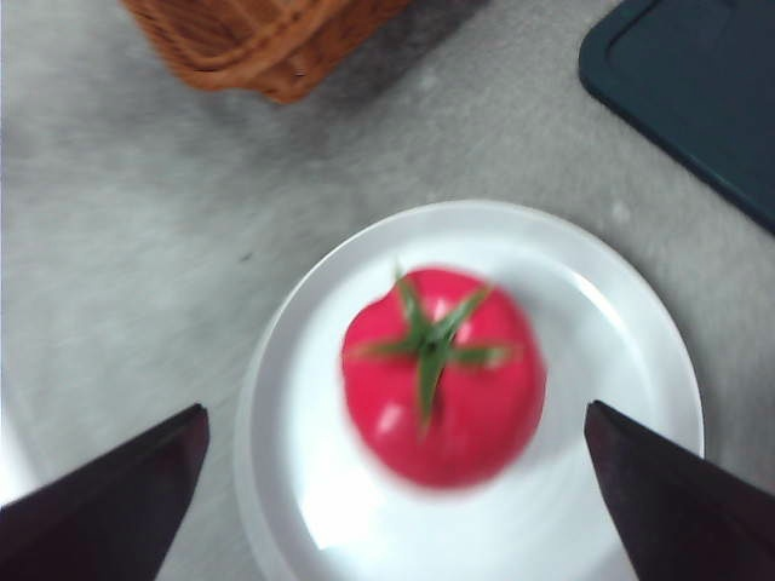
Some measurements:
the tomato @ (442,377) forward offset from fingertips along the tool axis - 5.3 centimeters.
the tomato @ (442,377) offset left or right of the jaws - Right by 1.4 centimeters.
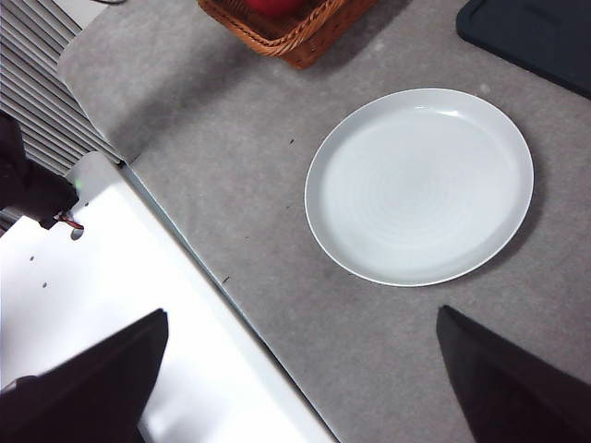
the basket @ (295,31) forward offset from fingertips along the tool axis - 34.2 centimeters.
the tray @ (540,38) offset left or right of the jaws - Right by 21.1 centimeters.
